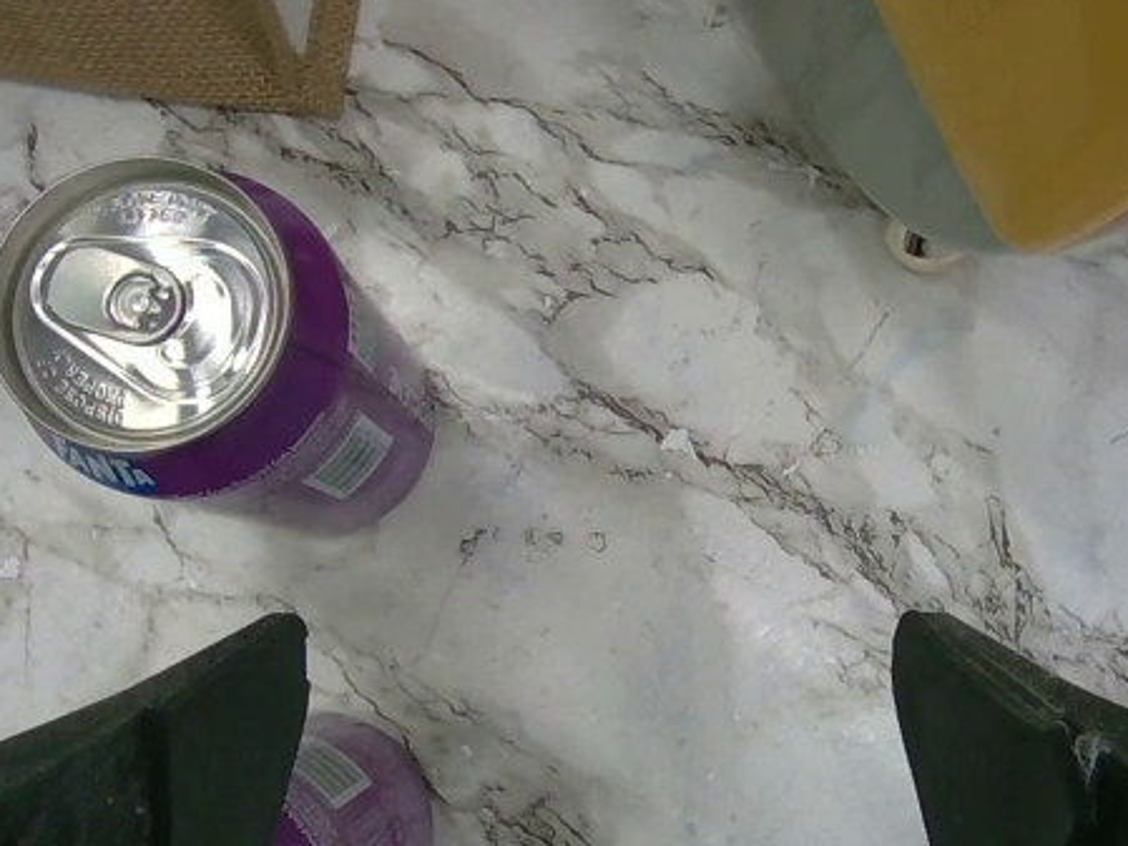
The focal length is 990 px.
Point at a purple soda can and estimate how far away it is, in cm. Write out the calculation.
Location: (184, 342)
Opposite edges: (184, 498), (244, 180)
Size in the image = √((244 − 184)² + (498 − 180)²) = 324 px
Real size ≈ 5.9 cm
Distance = focal length × real size / size in the image = 990 × 5.9 / 324 = 18.0 cm
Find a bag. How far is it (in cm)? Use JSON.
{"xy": [219, 3], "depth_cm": 26.2}
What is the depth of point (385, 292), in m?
0.29
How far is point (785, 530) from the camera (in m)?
0.29
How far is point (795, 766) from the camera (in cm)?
28.0
